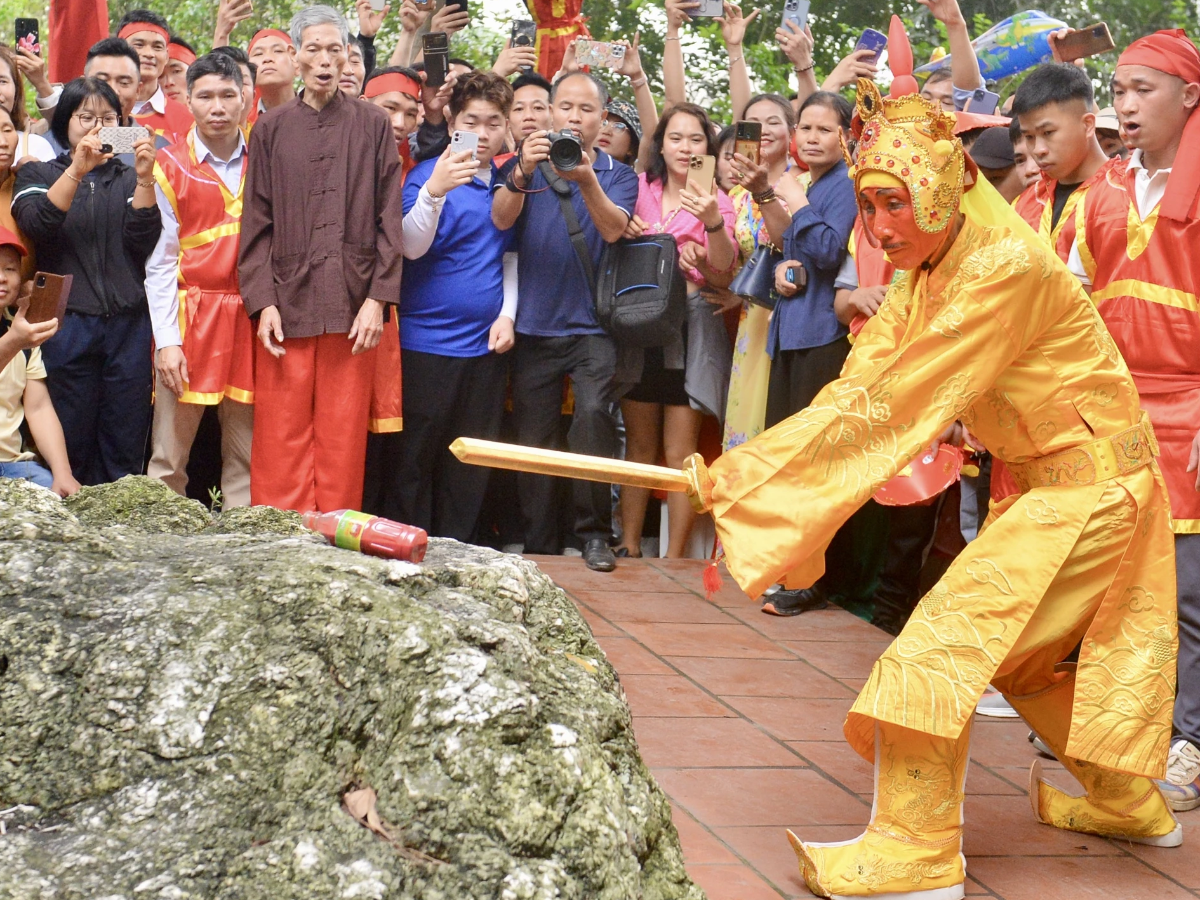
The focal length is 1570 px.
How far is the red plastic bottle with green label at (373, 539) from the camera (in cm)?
258.4
